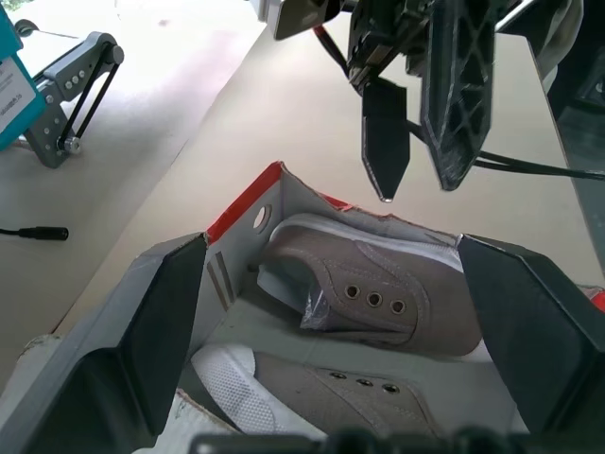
For this image, determine the depth of point (262, 424).
[A] 15.1 cm [B] 28.3 cm [C] 8.1 cm
Answer: [A]
the camera and point (548, 43) more than 200 cm apart?
[A] Yes [B] No
Answer: [B]
i need the depth for point (377, 424)
[A] 52.0 cm [B] 28.8 cm [C] 93.9 cm [D] 16.0 cm
Answer: [D]
